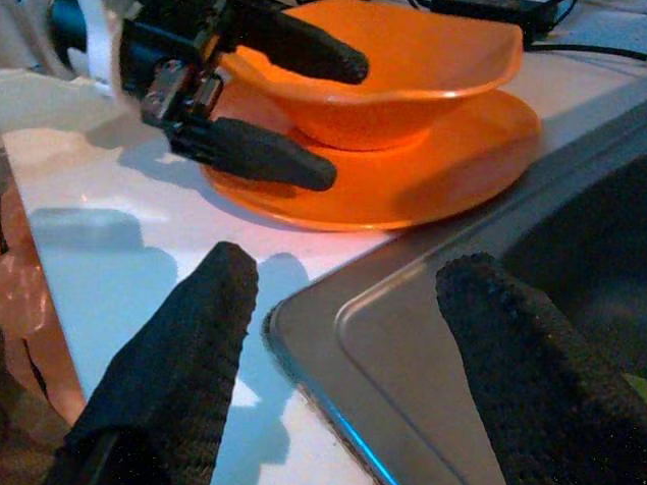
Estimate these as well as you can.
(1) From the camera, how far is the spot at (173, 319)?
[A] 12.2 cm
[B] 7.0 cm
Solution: B
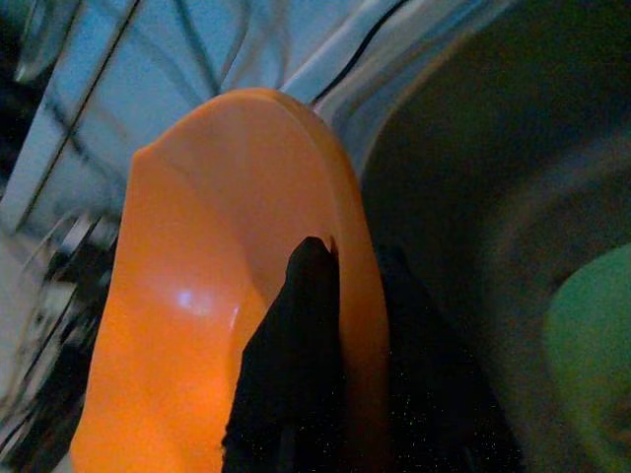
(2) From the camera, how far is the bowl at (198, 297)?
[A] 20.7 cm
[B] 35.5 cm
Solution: A
